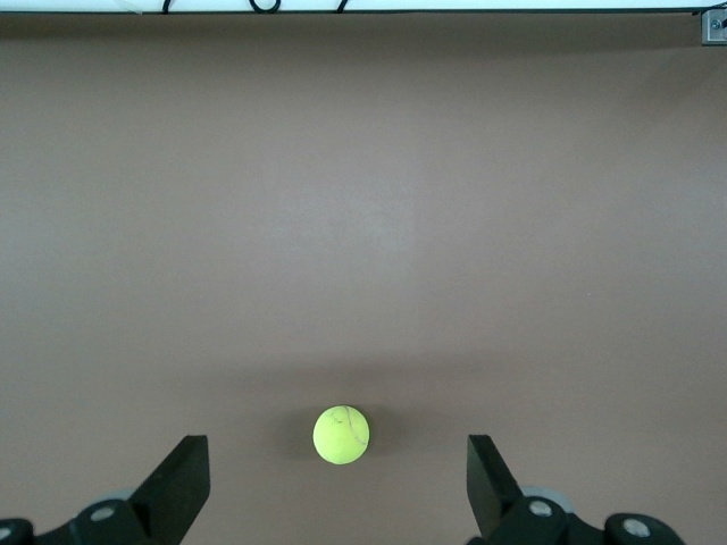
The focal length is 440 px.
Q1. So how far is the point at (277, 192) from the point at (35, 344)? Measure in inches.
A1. 14.1 inches

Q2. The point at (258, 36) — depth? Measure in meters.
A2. 0.537 meters

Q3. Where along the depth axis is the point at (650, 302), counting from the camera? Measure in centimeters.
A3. 56.1 centimeters

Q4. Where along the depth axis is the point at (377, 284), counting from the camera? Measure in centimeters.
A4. 55.3 centimeters

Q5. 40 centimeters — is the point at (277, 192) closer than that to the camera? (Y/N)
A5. N

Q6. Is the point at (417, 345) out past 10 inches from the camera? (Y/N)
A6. Y

